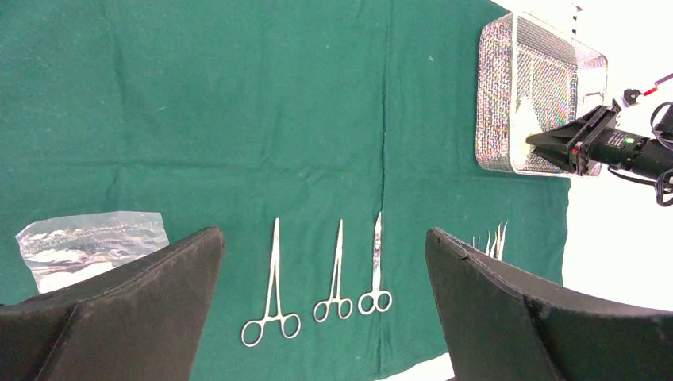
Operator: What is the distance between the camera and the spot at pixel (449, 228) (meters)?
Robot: 0.541 m
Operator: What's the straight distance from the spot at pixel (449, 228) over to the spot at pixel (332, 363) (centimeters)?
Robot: 26.6 cm
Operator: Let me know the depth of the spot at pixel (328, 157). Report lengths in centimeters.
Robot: 41.3 cm
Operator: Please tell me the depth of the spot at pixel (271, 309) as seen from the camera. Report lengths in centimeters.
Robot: 38.2 cm
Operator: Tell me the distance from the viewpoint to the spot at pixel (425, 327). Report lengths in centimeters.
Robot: 52.1 cm
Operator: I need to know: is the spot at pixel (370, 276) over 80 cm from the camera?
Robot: No
